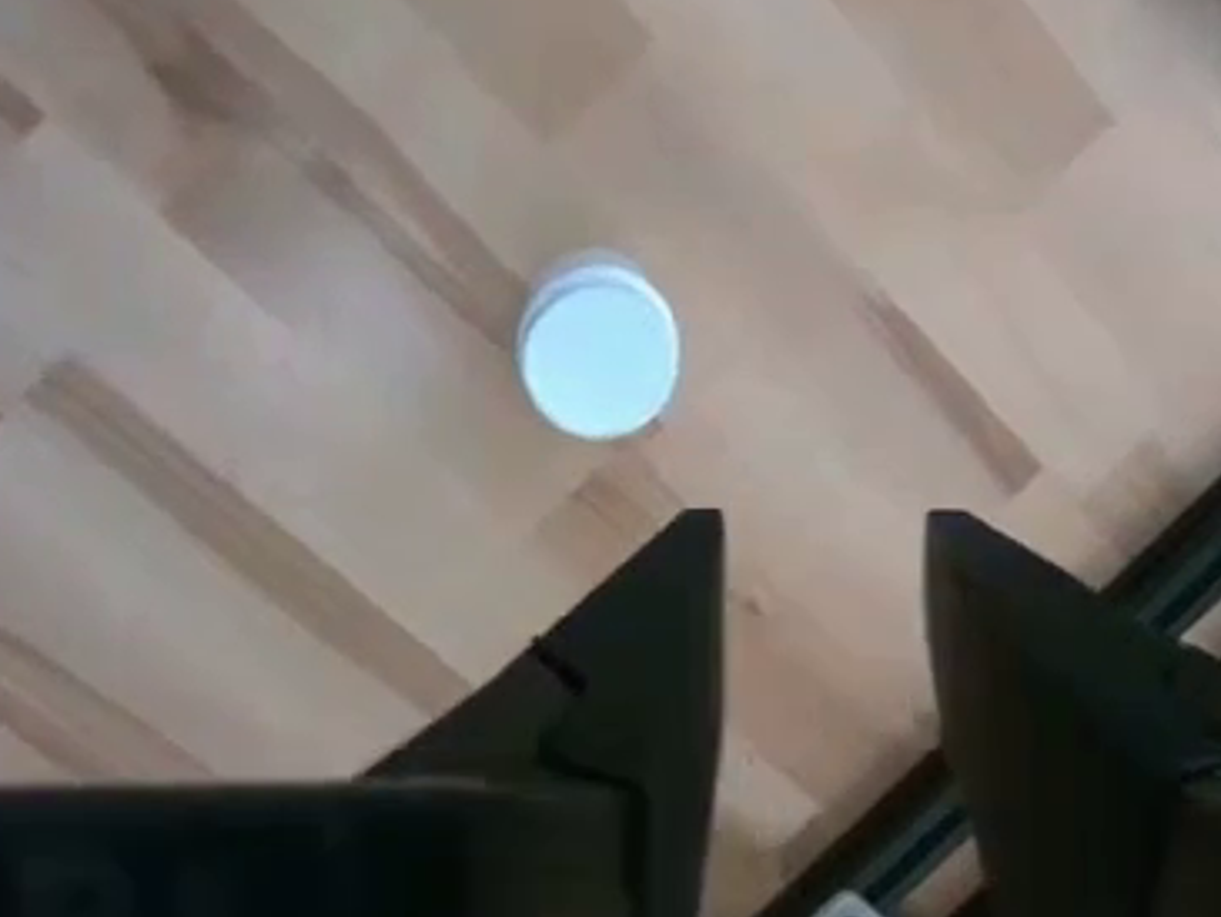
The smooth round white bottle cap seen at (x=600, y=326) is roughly 0.039 m across.
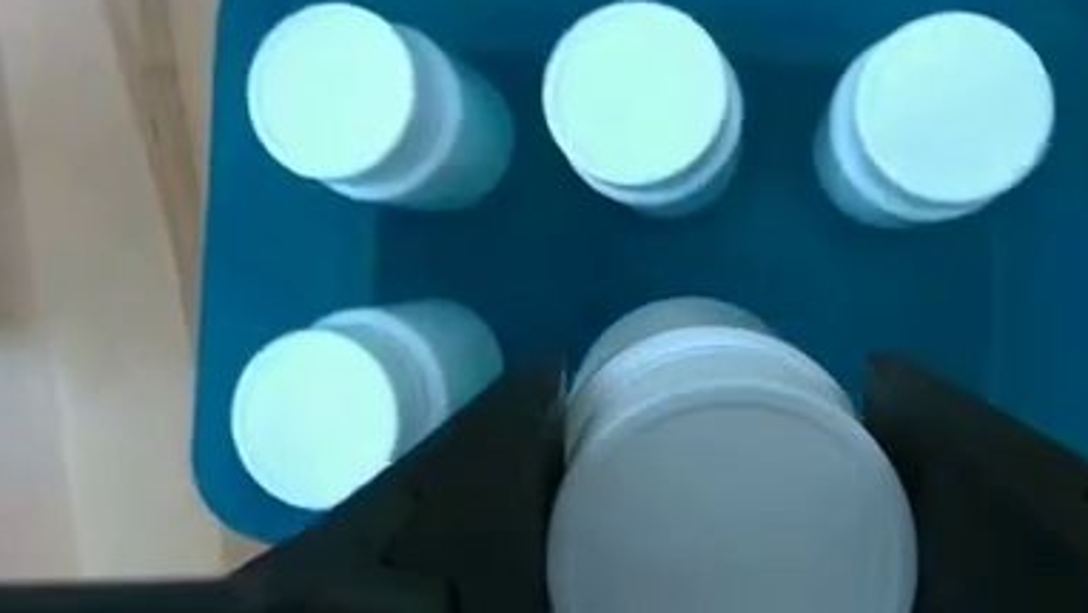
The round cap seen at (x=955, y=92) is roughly 0.035 m across.
